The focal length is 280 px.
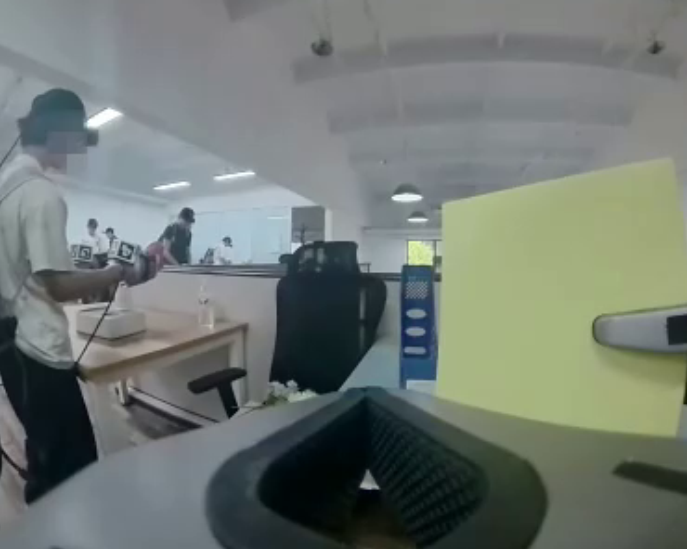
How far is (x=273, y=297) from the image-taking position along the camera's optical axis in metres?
1.328

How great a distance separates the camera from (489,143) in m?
4.364

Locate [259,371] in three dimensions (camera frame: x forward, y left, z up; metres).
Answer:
(1.384, 0.429, -0.498)

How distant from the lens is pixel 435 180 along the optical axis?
18.877 ft

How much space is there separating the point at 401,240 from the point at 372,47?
4.610 meters

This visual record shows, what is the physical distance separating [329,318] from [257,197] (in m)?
5.299

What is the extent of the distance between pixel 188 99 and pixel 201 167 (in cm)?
333.8

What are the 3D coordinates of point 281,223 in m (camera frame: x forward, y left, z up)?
(5.717, 1.304, 1.051)

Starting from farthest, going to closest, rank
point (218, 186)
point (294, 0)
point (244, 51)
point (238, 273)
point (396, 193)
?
point (218, 186), point (396, 193), point (244, 51), point (294, 0), point (238, 273)

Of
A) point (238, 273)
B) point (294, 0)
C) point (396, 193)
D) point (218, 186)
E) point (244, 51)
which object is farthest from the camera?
point (218, 186)

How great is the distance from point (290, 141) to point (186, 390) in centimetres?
364.8

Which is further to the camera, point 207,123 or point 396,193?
point 396,193

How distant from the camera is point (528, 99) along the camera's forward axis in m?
3.175

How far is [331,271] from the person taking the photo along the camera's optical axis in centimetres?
115.1

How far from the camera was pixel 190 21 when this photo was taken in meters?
1.890

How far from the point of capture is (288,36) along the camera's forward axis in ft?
8.389

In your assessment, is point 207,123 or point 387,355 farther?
point 207,123

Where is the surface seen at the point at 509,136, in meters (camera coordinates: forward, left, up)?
(4.039, -2.894, 2.380)

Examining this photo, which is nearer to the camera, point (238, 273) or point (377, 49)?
point (238, 273)

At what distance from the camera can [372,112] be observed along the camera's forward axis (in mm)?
4099

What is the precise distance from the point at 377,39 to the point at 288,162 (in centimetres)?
217.2

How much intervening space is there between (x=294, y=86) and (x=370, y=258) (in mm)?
4454

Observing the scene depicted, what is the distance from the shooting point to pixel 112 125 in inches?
139.38
